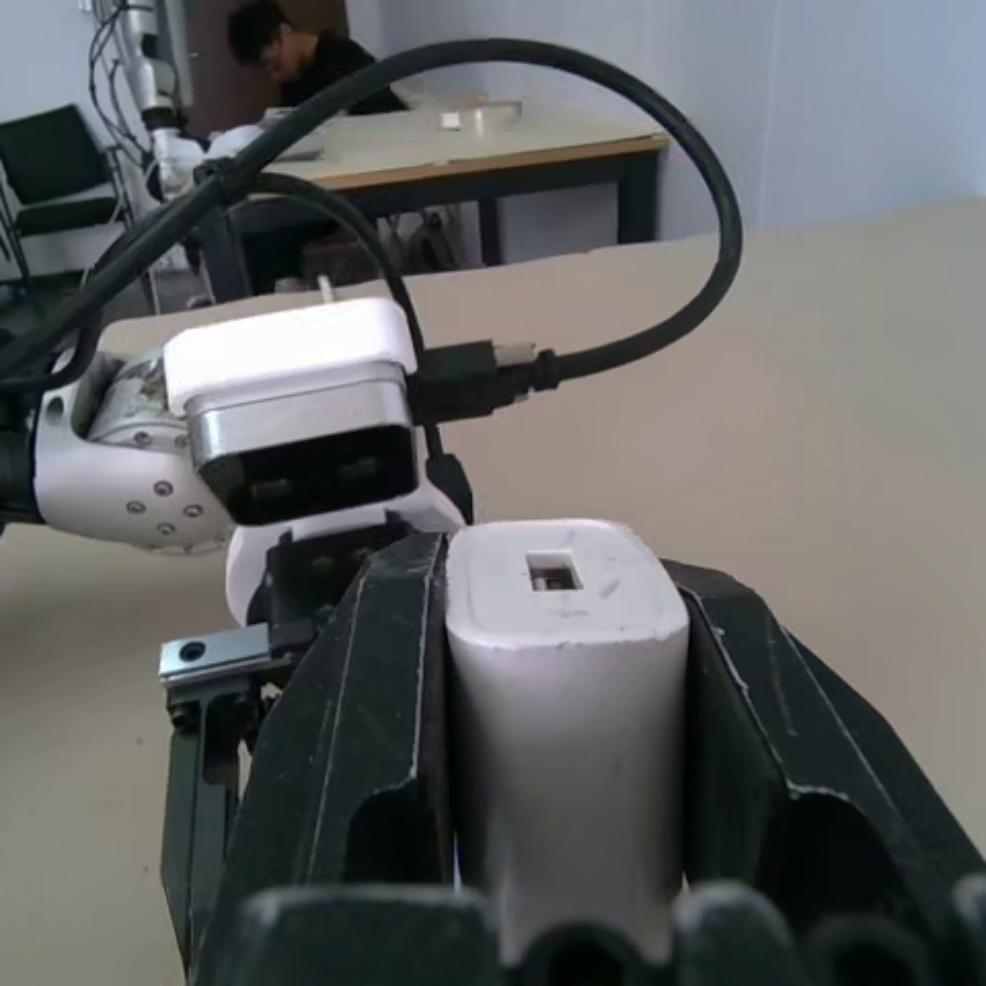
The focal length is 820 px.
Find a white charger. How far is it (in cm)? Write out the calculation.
Position in the image: (565, 680)
Opposite edges: (458, 738), (682, 735)
Size in the image = sqrt((682 - 458)^2 + (738 - 735)^2) = 224 px
True size ≈ 2.0 cm
Depth = focal length * true size / size in the image = 820 * 2.0 / 224 = 7.3 cm
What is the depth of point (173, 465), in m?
0.258
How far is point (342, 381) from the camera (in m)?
0.161
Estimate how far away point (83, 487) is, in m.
0.258
